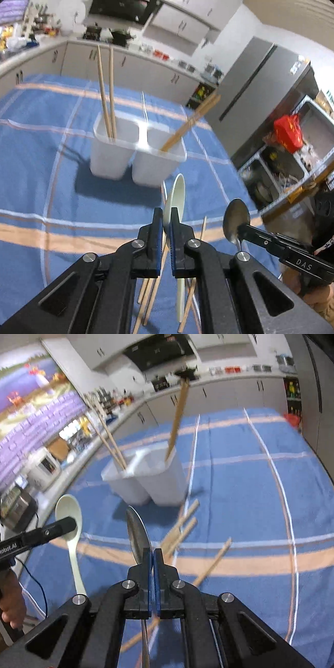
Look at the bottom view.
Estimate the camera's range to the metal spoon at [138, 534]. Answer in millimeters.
122 mm
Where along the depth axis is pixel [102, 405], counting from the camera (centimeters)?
168.3 cm
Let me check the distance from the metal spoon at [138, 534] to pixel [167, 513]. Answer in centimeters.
17.0 cm
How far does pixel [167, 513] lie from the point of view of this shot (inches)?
11.4 in
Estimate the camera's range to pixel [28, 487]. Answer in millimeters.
1006 mm
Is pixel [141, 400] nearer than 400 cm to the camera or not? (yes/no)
Yes
